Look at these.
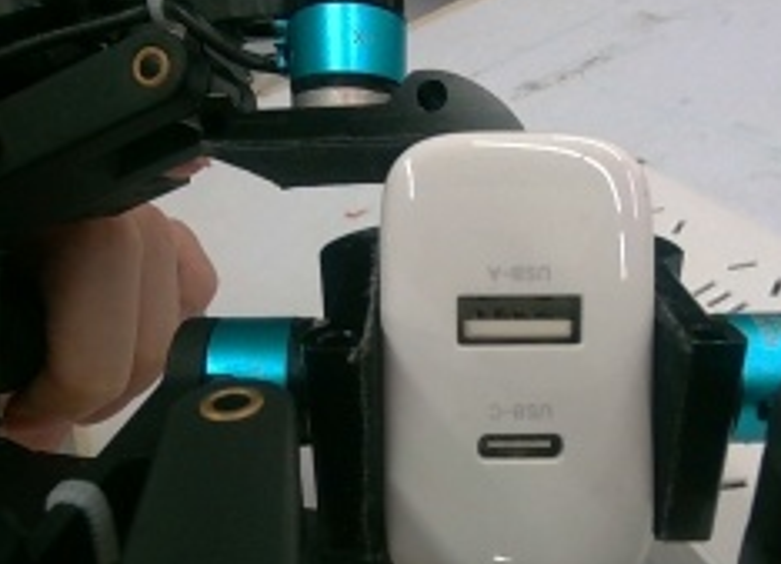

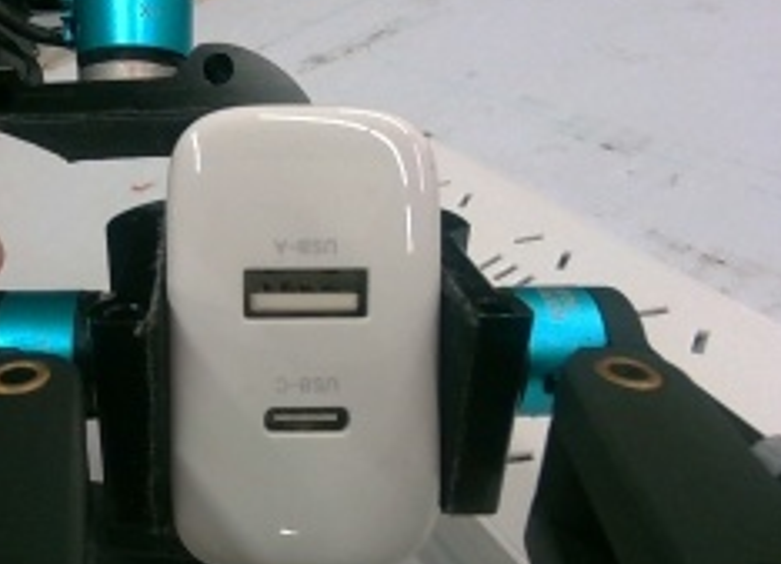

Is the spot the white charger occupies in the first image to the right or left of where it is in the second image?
Right
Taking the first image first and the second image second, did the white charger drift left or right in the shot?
Left
